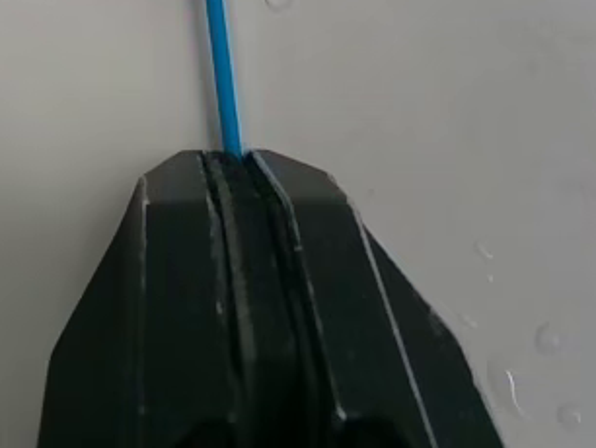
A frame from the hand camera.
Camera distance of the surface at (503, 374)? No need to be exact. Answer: 11cm
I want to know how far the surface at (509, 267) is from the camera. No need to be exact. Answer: 11cm
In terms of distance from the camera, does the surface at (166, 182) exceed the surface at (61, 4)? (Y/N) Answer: N
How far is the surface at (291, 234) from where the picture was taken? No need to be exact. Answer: 7cm
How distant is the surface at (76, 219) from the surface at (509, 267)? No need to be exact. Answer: 6cm
